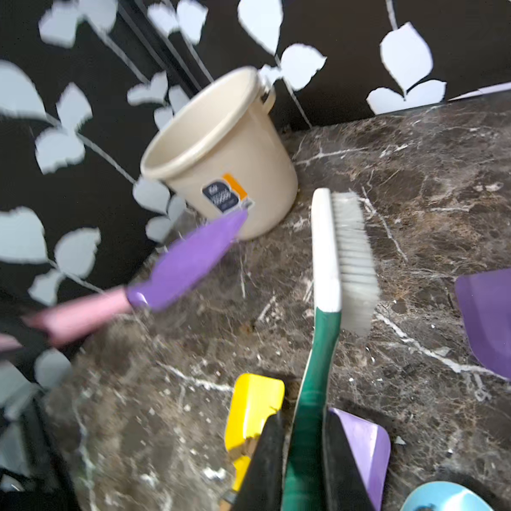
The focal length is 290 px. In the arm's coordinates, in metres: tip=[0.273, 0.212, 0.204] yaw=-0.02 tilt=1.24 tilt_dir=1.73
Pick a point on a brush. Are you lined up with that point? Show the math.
Brush: pixel (340, 311)
Going straight down, the gripper lands at: (299, 425)
Gap right in the picture ≈ 0.016 m
Gap up in the picture ≈ 0.040 m
Picture right, in the arm's axes = (cos(yaw), sin(yaw)) = (cos(-0.02), sin(-0.02)) = (1.000, -0.020)
Picture up, in the arm's axes = (-sin(yaw), cos(yaw)) = (0.020, 1.000)
Move = gap right × picture right + gap up × picture up = 0.016 × (1.000, -0.020) + 0.040 × (0.020, 1.000) = (0.017, 0.040) m
New position = tip + move = (0.273, 0.212) + (0.017, 0.040) = (0.290, 0.252) m
Length of the move = √(0.017² + 0.040²) = 0.043 m
Lined up (within 0.02 m)? 0.043 ≥ 0.02, so no
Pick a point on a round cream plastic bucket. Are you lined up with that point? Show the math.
Round cream plastic bucket: pixel (218, 155)
Going straight down, the gripper lands at: (299, 425)
Gap right in the picture ≈ -0.131 m
Gap up in the picture ≈ 0.315 m
Picture right, in the arm's axes = (cos(yaw), sin(yaw)) = (cos(-0.02), sin(-0.02)) = (1.000, -0.020)
Picture up, in the arm's axes = (-sin(yaw), cos(yaw)) = (0.020, 1.000)
Move = gap right × picture right + gap up × picture up = -0.131 × (1.000, -0.020) + 0.315 × (0.020, 1.000) = (-0.125, 0.318) m
New position = tip + move = (0.273, 0.212) + (-0.125, 0.318) = (0.148, 0.530) m
Length of the move = √((-0.125)² + 0.318²) = 0.342 m
Lined up (within 0.02 m)? 0.342 ≥ 0.02, so no
